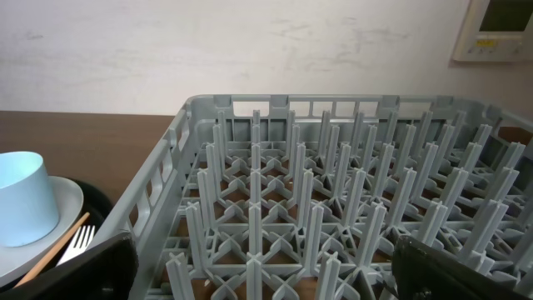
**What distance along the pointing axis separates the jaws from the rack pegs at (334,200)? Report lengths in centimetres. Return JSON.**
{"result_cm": 22}

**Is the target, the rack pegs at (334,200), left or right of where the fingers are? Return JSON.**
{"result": "right"}

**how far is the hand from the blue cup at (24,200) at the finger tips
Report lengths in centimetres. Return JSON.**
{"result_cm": 26}

